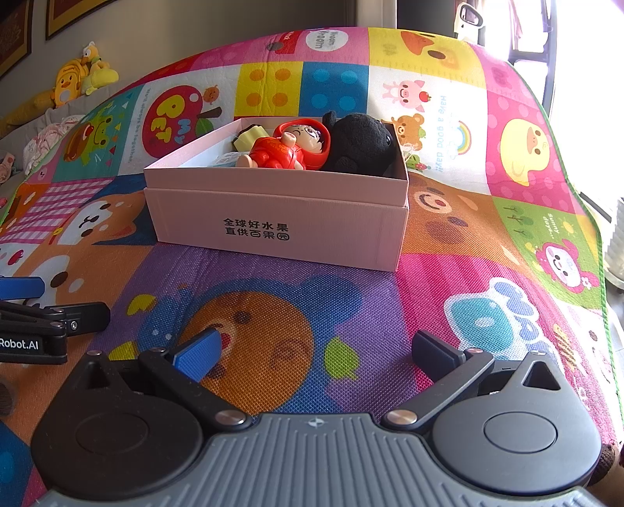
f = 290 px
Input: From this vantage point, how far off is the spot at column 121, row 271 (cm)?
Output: 20.1
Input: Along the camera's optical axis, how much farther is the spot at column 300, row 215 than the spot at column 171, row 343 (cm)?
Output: 3.8
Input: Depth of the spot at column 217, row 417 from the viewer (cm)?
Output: 5.6
